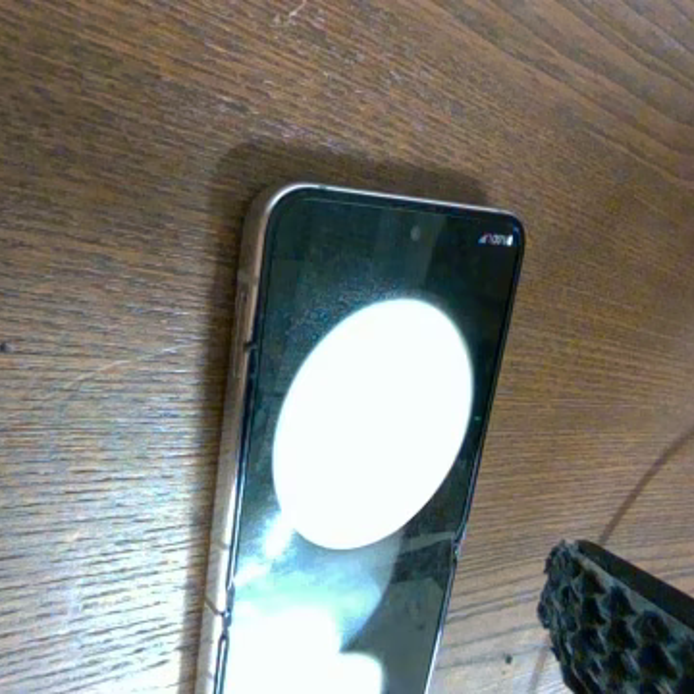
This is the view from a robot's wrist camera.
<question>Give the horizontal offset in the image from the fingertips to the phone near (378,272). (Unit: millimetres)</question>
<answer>Right by 23 millimetres</answer>
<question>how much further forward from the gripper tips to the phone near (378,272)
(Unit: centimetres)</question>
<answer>5 centimetres</answer>
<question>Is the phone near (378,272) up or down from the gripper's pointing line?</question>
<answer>Up</answer>
